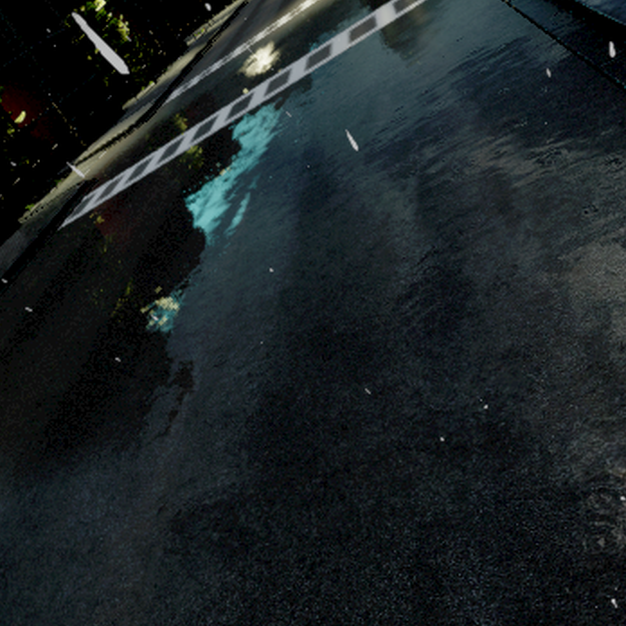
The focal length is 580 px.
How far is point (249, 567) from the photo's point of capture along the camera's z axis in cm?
403

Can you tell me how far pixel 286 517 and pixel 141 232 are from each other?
1053 cm

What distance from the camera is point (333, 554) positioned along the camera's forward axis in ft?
12.4

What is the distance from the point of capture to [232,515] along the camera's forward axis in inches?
179

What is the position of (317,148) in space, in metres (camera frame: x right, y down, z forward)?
(0.01, -2.98, 11.30)

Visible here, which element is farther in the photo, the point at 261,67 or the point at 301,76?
the point at 261,67

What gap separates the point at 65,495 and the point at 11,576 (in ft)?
3.29

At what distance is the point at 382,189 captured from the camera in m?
8.25

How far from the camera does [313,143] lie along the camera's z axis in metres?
11.7

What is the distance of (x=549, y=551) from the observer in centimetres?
319

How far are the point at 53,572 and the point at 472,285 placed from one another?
4803 millimetres

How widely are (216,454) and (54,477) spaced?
2.57 meters

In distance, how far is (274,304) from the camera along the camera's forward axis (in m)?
7.17

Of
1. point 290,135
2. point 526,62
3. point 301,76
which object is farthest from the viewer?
point 301,76

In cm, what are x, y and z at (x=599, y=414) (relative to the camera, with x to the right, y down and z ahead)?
(177, 67, 377)

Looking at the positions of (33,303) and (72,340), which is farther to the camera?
(33,303)

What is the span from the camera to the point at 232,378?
20.6ft

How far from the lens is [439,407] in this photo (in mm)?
4454

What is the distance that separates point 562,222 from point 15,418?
795 cm

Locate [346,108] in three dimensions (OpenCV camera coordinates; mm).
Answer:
(579, -4007, 12361)

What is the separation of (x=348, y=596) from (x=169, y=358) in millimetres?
4647

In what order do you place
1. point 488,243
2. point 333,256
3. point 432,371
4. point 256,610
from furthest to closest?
point 333,256, point 488,243, point 432,371, point 256,610

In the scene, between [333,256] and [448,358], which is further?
[333,256]
